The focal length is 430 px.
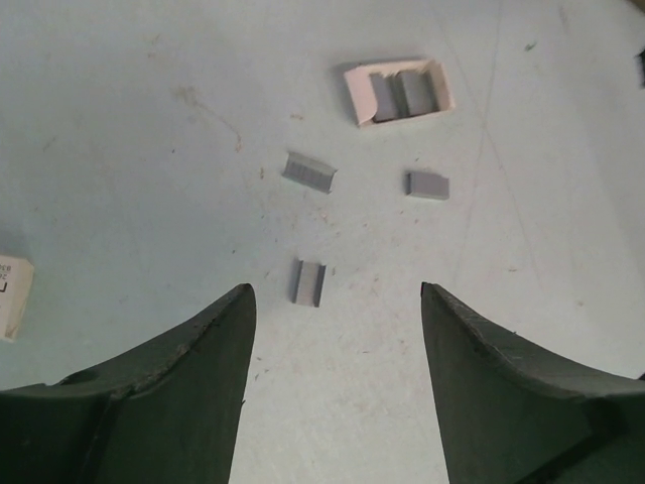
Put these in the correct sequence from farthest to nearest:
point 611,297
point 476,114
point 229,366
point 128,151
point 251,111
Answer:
point 611,297 > point 476,114 > point 251,111 > point 128,151 > point 229,366

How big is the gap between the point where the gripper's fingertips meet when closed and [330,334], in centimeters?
8.2

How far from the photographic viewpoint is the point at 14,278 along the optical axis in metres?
0.168

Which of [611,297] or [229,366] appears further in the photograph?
[611,297]

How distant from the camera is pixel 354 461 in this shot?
22.3 cm

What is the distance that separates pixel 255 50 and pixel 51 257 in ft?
0.458

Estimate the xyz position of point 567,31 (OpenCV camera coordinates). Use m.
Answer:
(0.183, -0.157, 0.313)

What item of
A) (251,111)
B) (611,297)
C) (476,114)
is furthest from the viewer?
(611,297)

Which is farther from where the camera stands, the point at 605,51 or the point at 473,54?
the point at 605,51

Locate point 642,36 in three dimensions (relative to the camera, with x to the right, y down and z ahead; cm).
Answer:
(26.5, -17.0, 34.4)

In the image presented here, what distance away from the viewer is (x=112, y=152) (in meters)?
0.200

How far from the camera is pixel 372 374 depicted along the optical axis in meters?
0.231

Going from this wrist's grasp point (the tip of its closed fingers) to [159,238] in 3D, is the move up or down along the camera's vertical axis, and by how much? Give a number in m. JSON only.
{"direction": "up", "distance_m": 0.020}

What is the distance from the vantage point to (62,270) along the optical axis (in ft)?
0.619

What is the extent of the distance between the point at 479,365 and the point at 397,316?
15.6 centimetres

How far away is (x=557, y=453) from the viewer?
5.6 cm

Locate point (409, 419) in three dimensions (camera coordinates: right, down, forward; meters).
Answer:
(0.048, 0.098, 0.236)

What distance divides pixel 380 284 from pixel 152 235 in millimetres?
119

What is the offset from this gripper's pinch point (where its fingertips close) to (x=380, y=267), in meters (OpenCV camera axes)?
(0.027, -0.004, 0.090)

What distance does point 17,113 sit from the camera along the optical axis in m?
0.190

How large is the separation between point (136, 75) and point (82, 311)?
111 mm

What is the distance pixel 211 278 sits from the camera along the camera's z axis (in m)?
0.209

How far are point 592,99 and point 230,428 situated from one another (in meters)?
0.340

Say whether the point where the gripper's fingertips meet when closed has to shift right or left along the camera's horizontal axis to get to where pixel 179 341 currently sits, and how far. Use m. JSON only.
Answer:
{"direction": "left", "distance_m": 0.037}

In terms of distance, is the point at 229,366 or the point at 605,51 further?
the point at 605,51

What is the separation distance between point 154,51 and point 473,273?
0.693 feet

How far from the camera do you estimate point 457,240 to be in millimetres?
259
